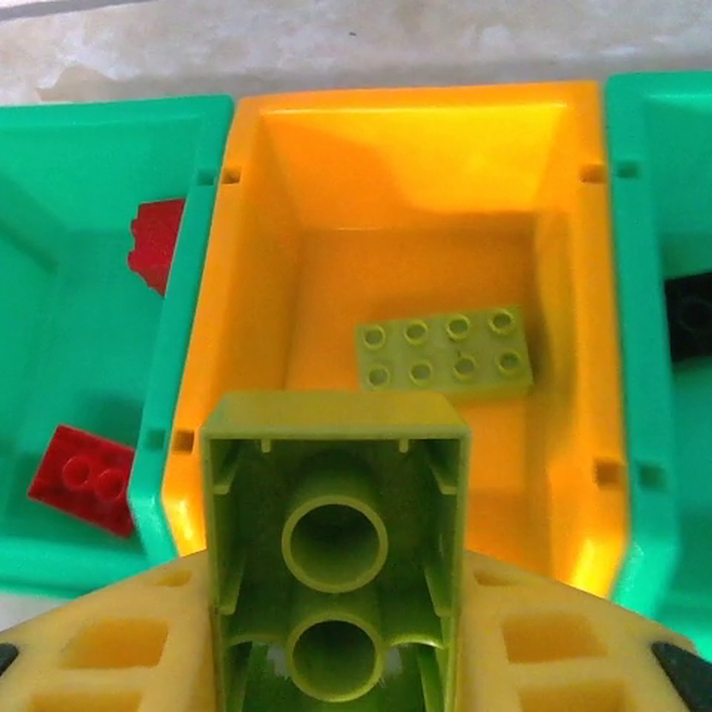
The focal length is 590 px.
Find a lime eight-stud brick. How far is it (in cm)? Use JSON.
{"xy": [460, 355], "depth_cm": 21.9}
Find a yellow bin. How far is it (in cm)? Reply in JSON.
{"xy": [376, 203], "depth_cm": 24.2}
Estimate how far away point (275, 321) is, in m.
0.228
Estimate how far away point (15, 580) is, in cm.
21.3
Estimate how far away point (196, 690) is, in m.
0.057
